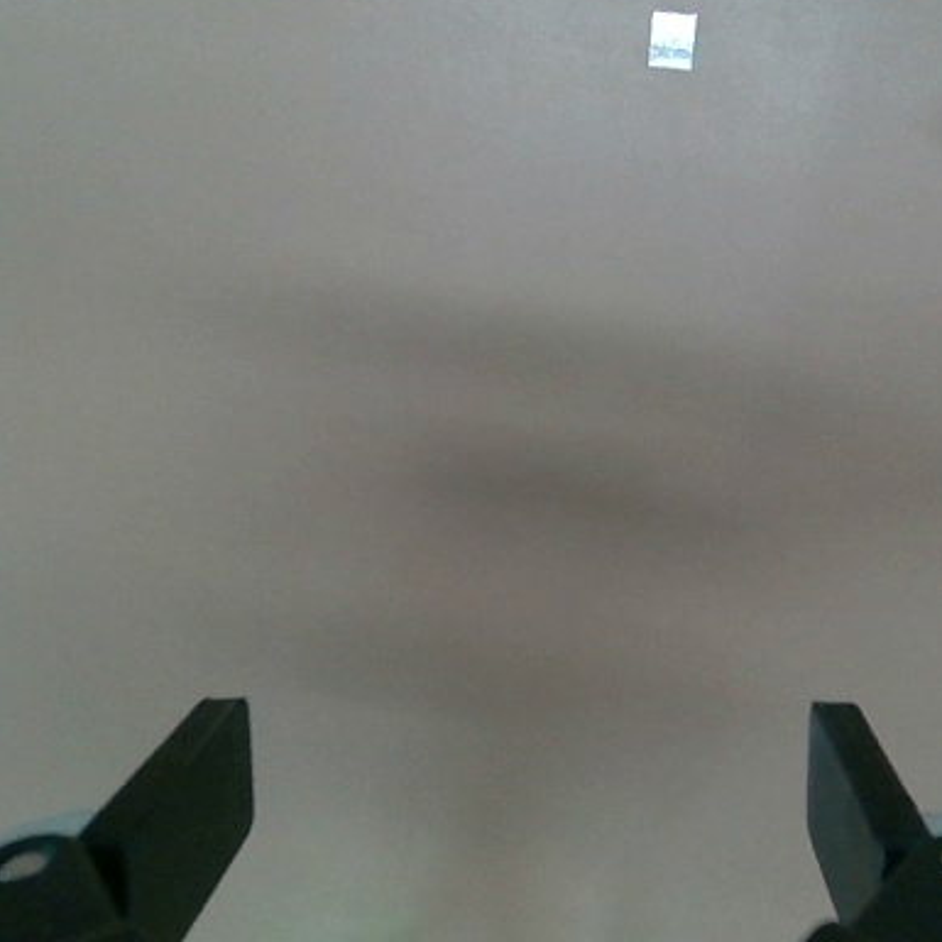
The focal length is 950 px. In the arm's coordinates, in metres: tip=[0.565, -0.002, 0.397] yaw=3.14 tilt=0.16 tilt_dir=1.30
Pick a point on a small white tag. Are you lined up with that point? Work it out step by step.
Small white tag: at (674, 30)
Where the gripper would land: (603, 303)
Offset right in the image ≈ 0.042 m
Offset up in the image ≈ 0.152 m
Image right, in the arm's axes = (cos(yaw), sin(yaw)) = (cos(3.14), sin(3.14)) = (-1.000, 0.002)
Image up, in the arm's axes = (-sin(yaw), cos(yaw)) = (-0.002, -1.000)
Move = offset right × image right + offset up × image up = 0.042 × (-1.000, 0.002) + 0.152 × (-0.002, -1.000) = (-0.042, -0.152) m
New position = tip + move = (0.565, -0.002) + (-0.042, -0.152) = (0.523, -0.154) m
Length of the move = √((-0.042)² + (-0.152)²) = 0.158 m
Lined up (within 0.02 m)? 0.158 ≥ 0.02, so no
